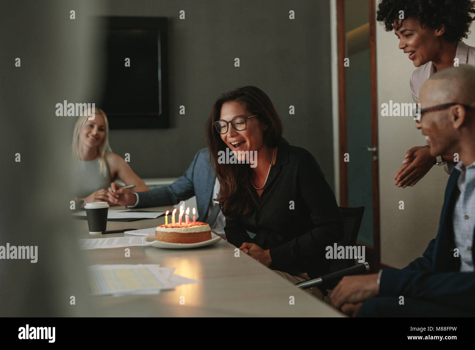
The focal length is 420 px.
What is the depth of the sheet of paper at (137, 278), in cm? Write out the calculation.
Edges: (90, 280), (198, 280)
True span ≈ 26.1 cm
Apparent span = 198 − 90 = 108 px
Distance = focal length × true span / apparent span = 420 × 26.1 / 108 = 101.5 cm
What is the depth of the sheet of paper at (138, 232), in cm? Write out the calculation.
Edges: (124, 235), (155, 231)
True span ≈ 12.8 cm
Apparent span = √((155 − 124)² + (235 − 231)²) = 31 px
Distance = focal length × true span / apparent span = 420 × 12.8 / 31 = 173.4 cm
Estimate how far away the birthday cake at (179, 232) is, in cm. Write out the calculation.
Edges: (154, 235), (211, 231)
True span ≈ 19.2 cm
Apparent span = √((211 − 154)² + (235 − 231)²) = 57 px
Distance = focal length × true span / apparent span = 420 × 19.2 / 57 = 141.5 cm
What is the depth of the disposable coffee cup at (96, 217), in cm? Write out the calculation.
Edges: (97, 201), (97, 233)
True span ≈ 13.1 cm
Apparent span = 233 − 201 = 32 px
Distance = focal length × true span / apparent span = 420 × 13.1 / 32 = 171.9 cm
